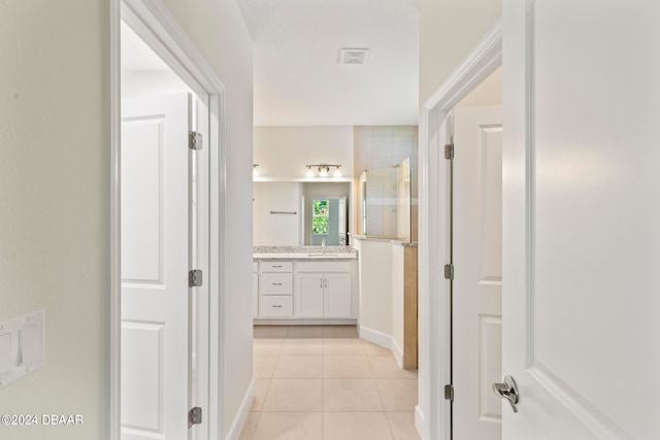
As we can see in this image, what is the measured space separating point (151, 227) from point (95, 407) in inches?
43.6

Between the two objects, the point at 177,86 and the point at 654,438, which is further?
the point at 177,86

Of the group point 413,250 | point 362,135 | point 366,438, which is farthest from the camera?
point 362,135

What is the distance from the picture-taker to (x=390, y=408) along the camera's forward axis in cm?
236

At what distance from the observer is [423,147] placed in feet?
6.53

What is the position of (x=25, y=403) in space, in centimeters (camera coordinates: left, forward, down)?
(56, 62, 34)

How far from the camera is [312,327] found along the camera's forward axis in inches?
163

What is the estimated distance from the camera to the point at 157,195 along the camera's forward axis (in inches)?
68.4

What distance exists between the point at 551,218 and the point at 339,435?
6.41 ft

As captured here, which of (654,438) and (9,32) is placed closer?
(654,438)

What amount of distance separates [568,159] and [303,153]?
13.7ft

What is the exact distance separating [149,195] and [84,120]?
42.2 inches

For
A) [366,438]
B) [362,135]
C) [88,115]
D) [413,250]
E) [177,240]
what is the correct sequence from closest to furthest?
[88,115]
[177,240]
[366,438]
[413,250]
[362,135]

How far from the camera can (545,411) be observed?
2.34 ft

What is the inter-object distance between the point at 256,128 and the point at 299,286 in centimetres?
226

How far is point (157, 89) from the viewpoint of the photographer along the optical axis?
7.99 feet

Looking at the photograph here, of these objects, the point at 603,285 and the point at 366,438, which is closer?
the point at 603,285

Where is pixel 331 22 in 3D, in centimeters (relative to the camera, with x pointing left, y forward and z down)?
(-1, 229, -136)

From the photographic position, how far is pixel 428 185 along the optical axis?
6.35ft

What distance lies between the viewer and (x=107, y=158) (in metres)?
0.84

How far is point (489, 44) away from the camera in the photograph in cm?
122

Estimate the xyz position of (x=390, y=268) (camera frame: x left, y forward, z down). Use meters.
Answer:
(-0.63, 3.47, 0.50)

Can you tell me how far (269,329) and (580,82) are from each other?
402 centimetres
